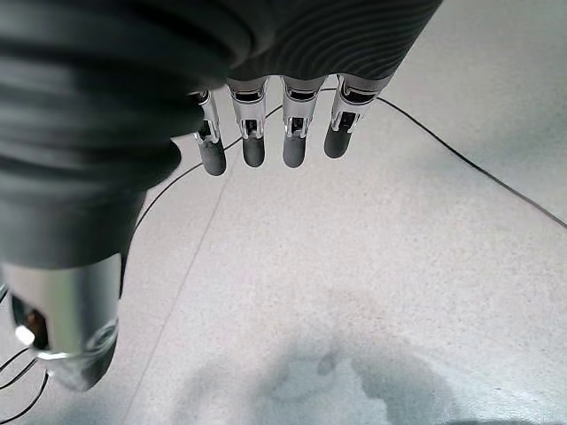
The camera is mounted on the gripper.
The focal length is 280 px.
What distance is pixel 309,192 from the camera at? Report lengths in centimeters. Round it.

Pixel 309,192 sits about 71 cm away.

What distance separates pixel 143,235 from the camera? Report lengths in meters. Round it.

Maybe 0.81 m.

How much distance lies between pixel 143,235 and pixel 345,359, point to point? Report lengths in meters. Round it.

0.62 m

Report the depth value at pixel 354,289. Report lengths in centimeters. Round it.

Roughly 56 cm.

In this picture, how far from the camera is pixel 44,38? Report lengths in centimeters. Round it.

Looks like 3 cm.

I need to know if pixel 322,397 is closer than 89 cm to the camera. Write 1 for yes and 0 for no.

1

